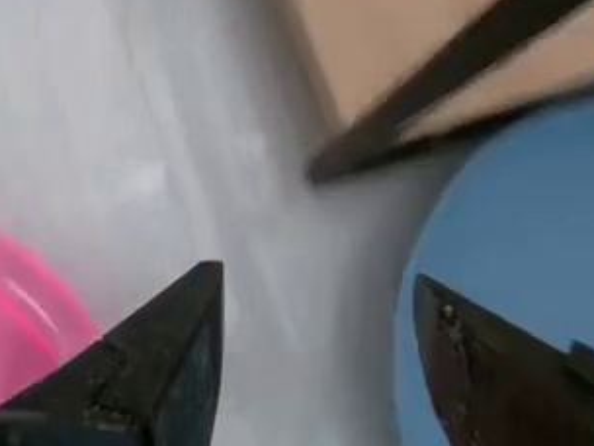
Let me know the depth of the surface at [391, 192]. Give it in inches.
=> 10 inches
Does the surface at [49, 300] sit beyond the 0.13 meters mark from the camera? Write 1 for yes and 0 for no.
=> 1
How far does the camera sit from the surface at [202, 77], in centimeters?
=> 23 centimeters
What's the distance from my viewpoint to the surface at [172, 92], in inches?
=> 9 inches
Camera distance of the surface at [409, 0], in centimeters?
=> 22 centimeters
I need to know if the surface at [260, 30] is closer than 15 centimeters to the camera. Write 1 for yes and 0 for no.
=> 0
